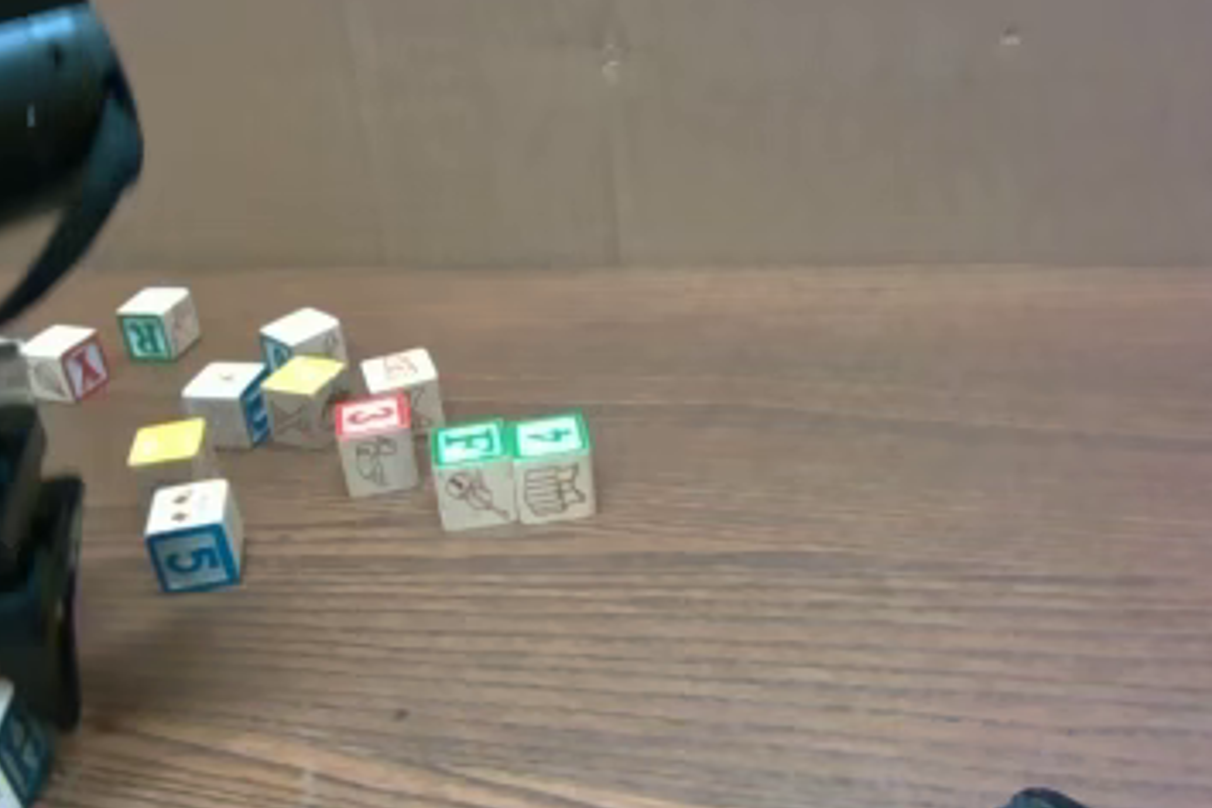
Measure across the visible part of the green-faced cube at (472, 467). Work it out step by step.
Physical size ~ 3.9 cm
Opposite edges: (468, 426), (479, 525)
Size in the image = sqrt((479 - 468)**2 + (525 - 426)**2) = 100 px
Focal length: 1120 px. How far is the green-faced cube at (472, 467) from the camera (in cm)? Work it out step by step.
Depth = focal length * physical size / size in the image = 1120 * 3.9 / 100 = 43.7 cm
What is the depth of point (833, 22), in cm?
54.0
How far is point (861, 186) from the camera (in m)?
0.575
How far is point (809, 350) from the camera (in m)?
0.520
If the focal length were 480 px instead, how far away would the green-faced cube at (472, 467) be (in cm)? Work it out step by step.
Depth = focal length * physical size / size in the image = 480 * 3.9 / 100 = 18.7 cm
